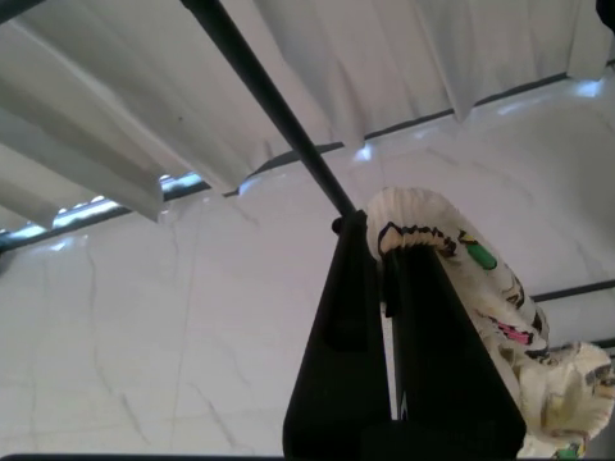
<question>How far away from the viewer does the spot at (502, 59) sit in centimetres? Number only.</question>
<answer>126</answer>
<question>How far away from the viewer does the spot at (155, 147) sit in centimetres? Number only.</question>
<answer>161</answer>
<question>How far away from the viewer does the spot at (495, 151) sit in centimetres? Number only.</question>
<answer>129</answer>
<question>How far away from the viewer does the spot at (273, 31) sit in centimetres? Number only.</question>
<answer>117</answer>
